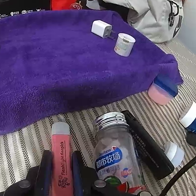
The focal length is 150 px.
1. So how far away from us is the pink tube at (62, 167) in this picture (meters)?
Approximately 0.102 m.
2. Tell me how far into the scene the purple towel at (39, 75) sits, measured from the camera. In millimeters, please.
Around 170 mm.
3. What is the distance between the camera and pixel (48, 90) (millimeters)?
I'd say 118 mm.
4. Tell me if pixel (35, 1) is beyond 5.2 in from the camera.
yes
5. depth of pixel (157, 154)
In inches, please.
It's 5.0 in away.
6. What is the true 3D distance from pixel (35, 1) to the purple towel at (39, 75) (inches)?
Somewhere around 9.4 in.
